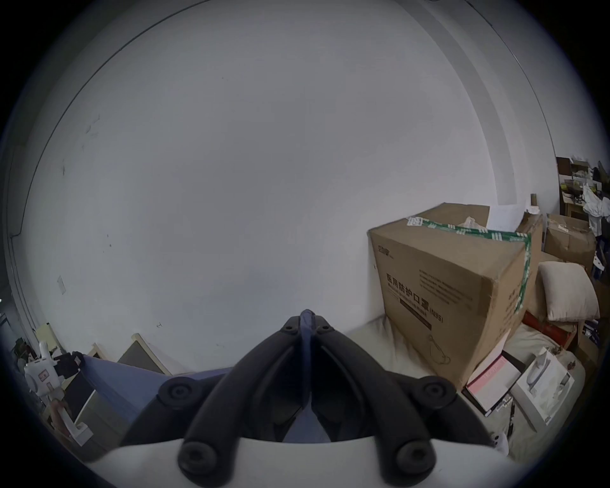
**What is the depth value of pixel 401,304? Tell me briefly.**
Pixel 401,304 has a depth from the camera of 682 millimetres.

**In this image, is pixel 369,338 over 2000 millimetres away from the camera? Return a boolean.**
false

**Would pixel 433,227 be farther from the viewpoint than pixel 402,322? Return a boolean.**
false

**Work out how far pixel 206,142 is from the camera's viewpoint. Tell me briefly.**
The camera sees pixel 206,142 at a depth of 623 millimetres.

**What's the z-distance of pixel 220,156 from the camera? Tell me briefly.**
Pixel 220,156 is at a depth of 647 millimetres.

